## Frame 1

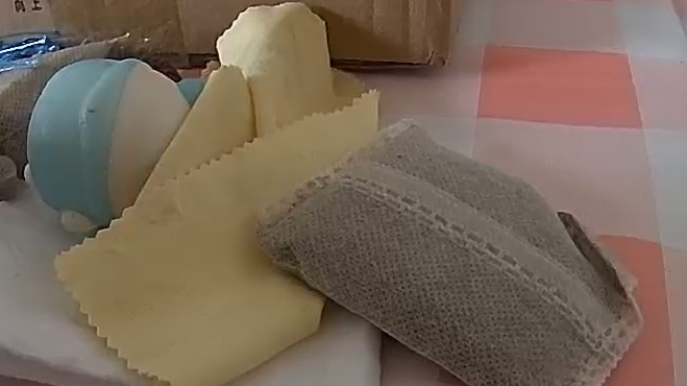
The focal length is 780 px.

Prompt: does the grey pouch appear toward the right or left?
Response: right

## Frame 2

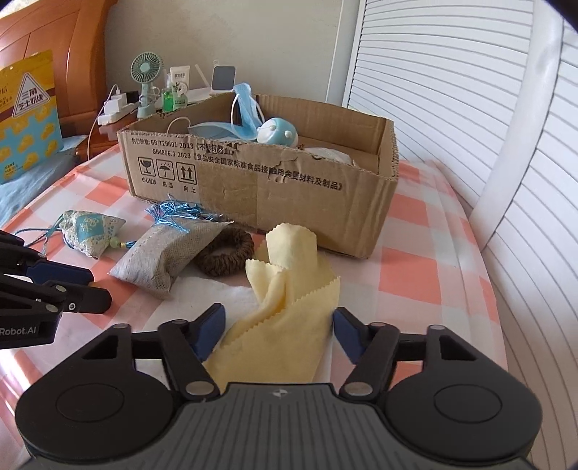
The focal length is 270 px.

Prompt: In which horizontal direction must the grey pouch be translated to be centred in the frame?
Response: right

